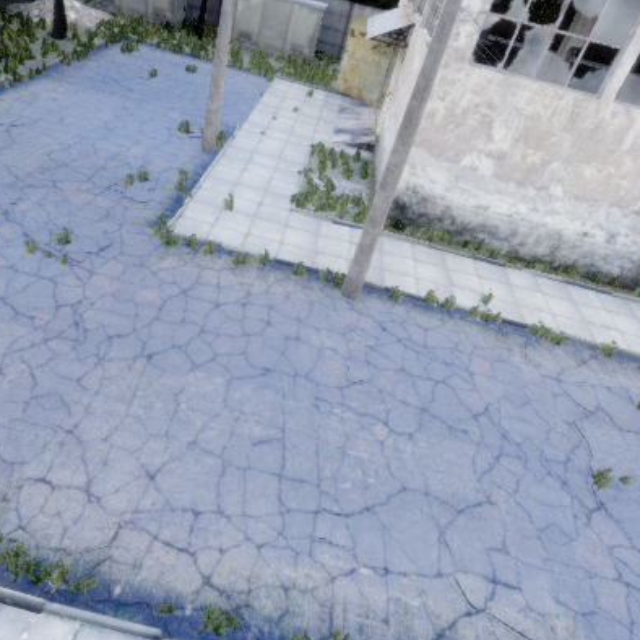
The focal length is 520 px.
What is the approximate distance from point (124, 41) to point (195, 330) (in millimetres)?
21397

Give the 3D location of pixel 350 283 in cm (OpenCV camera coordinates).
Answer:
(73, -99, 1314)

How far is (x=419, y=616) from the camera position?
8056mm

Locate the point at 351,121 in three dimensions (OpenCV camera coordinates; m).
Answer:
(1.50, -9.70, 24.29)

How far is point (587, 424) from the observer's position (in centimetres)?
1197

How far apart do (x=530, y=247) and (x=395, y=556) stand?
11.8m

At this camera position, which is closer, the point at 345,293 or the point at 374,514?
the point at 374,514

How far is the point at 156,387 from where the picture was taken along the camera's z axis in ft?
32.0

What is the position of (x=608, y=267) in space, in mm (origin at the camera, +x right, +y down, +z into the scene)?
(9273, -1818, 17321)

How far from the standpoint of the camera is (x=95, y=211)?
13491mm

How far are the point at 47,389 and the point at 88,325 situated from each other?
1731 millimetres

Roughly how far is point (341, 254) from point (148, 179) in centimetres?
635

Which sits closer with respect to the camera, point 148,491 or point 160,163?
point 148,491

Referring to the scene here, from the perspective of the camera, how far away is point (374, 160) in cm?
2103

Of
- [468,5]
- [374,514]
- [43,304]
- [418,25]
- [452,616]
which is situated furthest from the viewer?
[418,25]

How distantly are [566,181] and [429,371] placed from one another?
8.02 meters

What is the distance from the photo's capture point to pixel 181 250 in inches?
518

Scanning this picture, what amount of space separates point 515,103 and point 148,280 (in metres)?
11.1

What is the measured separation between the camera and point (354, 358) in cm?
1179

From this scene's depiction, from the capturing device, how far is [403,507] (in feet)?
30.5

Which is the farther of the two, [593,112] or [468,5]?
[593,112]

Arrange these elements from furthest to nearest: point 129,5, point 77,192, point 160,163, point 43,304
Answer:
point 129,5
point 160,163
point 77,192
point 43,304

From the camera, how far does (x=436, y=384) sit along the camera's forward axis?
38.9 ft
